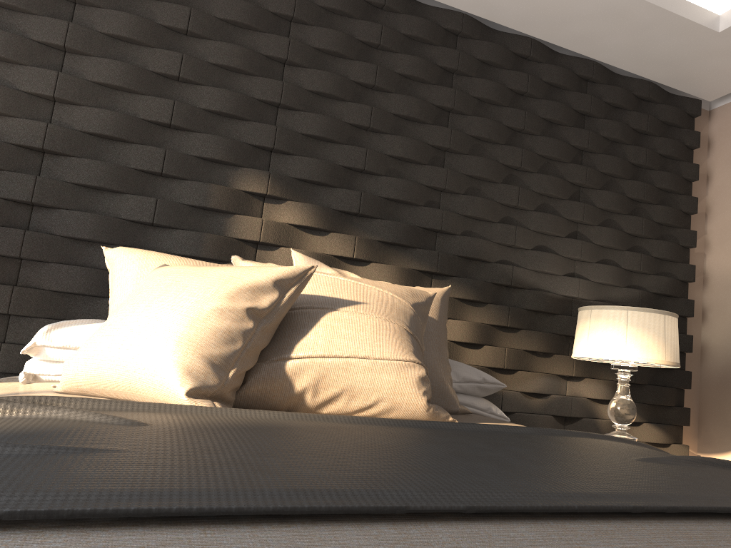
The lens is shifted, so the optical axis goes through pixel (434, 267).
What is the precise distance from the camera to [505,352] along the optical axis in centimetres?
298

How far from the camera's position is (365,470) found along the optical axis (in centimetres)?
80

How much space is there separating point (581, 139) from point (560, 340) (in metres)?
1.07

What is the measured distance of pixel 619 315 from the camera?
8.66 feet

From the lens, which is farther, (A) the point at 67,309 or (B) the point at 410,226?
(B) the point at 410,226

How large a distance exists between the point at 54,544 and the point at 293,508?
21cm

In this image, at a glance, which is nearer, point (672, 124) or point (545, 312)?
point (545, 312)

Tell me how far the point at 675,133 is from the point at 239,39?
8.02 ft

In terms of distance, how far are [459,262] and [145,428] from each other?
211 centimetres

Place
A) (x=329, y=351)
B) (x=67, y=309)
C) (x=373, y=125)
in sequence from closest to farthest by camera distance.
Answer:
(x=329, y=351) → (x=67, y=309) → (x=373, y=125)

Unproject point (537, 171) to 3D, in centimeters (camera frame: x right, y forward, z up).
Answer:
(52, 319, 49)

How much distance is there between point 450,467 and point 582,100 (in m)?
2.83

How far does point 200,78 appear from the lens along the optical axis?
2526 mm

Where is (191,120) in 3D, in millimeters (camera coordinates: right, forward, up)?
(-964, 2493, 583)

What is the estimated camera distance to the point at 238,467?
2.44 feet

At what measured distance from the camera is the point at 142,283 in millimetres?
1584

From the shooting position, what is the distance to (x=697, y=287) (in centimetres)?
368

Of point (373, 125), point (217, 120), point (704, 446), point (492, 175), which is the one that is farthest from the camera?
point (704, 446)

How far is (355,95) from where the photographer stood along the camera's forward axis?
2816mm

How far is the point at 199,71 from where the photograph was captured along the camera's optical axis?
253cm

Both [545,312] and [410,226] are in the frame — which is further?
[545,312]

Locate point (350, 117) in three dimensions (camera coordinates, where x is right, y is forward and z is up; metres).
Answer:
(-0.37, 2.79, 0.67)

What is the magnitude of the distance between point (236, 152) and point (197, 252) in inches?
17.3
